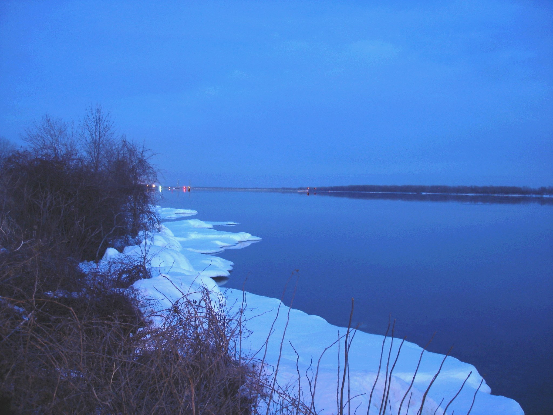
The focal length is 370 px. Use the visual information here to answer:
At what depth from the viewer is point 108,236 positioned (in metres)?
13.6

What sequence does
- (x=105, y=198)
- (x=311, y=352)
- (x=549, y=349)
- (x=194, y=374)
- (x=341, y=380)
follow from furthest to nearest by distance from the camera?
(x=105, y=198)
(x=549, y=349)
(x=311, y=352)
(x=341, y=380)
(x=194, y=374)

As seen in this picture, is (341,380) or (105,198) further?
(105,198)

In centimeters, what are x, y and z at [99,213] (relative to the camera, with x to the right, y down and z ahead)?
(-623, 21, 1295)

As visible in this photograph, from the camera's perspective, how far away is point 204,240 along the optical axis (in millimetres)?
22078

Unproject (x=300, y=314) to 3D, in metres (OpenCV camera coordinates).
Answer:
(0.60, 2.71, 9.36)

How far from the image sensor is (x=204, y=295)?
3.78 metres

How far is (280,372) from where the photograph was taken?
16.1ft

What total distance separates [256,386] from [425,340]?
19.9ft

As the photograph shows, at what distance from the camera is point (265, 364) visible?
411cm

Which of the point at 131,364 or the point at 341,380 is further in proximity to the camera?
the point at 341,380

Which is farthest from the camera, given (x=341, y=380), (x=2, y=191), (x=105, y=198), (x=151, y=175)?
(x=151, y=175)

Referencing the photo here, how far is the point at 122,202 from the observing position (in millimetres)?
14359

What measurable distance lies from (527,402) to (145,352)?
630 centimetres

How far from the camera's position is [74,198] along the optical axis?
1194 centimetres

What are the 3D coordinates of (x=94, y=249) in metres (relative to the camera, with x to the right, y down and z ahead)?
(-6.30, 1.47, 12.73)

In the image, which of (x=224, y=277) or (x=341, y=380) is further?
(x=224, y=277)

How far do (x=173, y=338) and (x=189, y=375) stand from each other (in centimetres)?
46

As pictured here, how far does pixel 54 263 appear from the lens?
19.5ft

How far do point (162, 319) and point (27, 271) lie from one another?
2020 mm

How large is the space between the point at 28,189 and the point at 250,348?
30.9 ft

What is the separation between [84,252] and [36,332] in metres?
9.13

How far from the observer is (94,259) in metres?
12.2
